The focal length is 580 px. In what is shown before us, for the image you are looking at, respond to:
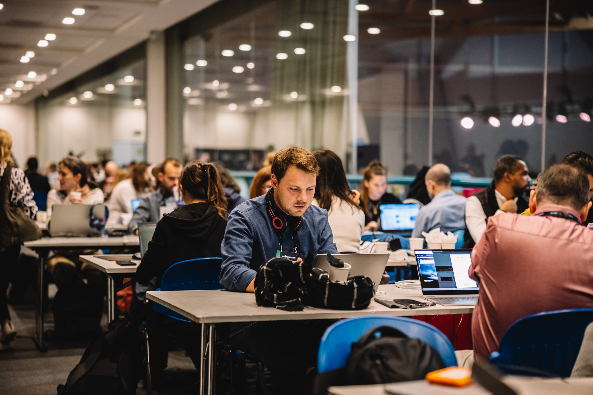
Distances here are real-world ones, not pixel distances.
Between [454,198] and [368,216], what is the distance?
109 cm

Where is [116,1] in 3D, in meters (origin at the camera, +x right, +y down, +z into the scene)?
(-2.57, -2.81, 8.28)

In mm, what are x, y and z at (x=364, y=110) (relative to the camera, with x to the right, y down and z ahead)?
(895, -1151, 7652)

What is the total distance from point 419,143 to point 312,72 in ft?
5.90

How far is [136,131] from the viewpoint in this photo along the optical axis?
13.1 meters

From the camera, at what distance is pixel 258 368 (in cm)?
272

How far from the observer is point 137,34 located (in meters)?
10.6

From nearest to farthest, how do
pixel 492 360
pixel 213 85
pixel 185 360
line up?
1. pixel 492 360
2. pixel 185 360
3. pixel 213 85

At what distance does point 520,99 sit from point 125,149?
994 centimetres

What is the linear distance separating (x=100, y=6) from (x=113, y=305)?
6170mm

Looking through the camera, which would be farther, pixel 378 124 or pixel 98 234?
pixel 378 124

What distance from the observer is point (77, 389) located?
2.82m

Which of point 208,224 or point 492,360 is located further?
point 208,224

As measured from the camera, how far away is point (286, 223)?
263cm

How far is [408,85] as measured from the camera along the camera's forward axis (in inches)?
306

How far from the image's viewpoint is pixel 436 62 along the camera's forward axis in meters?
7.54

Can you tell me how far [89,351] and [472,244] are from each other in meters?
2.68

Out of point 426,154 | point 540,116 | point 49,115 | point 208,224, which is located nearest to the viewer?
point 208,224

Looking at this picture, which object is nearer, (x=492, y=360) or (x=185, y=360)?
(x=492, y=360)

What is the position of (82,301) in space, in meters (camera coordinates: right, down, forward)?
(-1.75, 0.85, 4.72)

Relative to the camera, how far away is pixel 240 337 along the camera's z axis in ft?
8.12

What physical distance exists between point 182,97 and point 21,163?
14587mm

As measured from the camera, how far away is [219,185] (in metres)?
3.44
